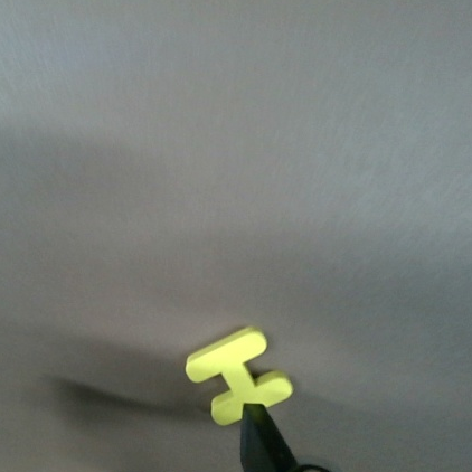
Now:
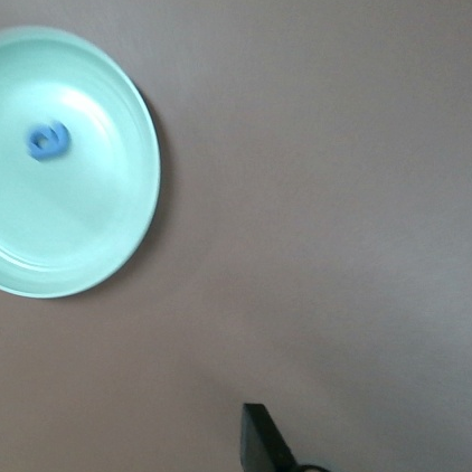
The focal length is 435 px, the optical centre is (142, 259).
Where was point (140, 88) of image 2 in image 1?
out of view
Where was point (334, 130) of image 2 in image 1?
out of view
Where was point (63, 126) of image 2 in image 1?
out of view
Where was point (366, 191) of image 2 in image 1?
out of view
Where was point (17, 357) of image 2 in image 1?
out of view
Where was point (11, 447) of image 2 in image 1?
out of view
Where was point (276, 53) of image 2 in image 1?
out of view
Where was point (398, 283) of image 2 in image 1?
out of view
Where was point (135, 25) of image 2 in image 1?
out of view
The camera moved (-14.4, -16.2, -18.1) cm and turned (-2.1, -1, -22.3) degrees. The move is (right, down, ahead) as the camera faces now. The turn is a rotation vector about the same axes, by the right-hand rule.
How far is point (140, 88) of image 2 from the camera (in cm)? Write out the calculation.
Same point in image 1: out of view, so can't triangulate
Estimated depth ≈ 33.0 cm
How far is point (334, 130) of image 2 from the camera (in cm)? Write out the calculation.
Same point in image 1: out of view, so can't triangulate
Estimated depth ≈ 30.5 cm
